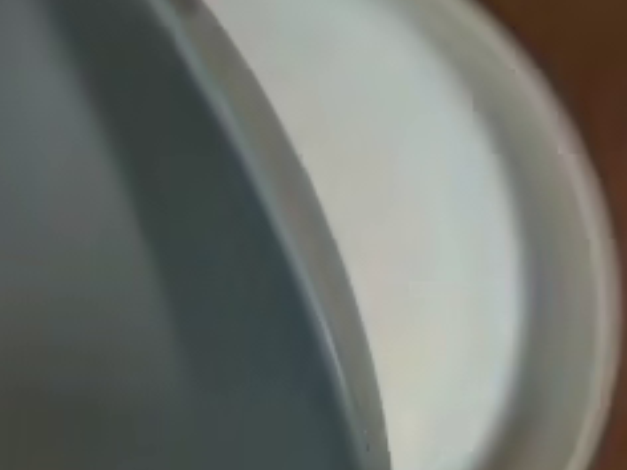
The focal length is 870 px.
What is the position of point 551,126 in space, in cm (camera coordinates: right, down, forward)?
(5.4, -2.4, 18.9)

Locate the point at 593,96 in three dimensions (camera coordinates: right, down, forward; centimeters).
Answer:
(6.4, -3.2, 19.2)

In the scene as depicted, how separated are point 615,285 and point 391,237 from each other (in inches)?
2.13

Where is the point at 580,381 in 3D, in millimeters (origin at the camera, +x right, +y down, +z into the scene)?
(64, 35, 204)

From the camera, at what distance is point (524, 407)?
0.21 meters

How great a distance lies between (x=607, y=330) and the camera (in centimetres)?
20.1

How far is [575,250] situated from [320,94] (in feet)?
0.23

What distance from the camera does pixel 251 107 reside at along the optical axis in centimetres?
19.3

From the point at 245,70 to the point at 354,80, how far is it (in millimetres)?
24

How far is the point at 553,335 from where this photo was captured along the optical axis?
202mm

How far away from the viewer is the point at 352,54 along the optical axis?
0.620 ft

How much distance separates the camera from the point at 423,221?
198 mm

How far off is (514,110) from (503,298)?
0.04 meters

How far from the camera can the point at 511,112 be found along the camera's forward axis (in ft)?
0.62

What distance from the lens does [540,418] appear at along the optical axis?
0.678 feet

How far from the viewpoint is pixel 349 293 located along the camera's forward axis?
0.662 feet

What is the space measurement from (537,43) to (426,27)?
27 millimetres
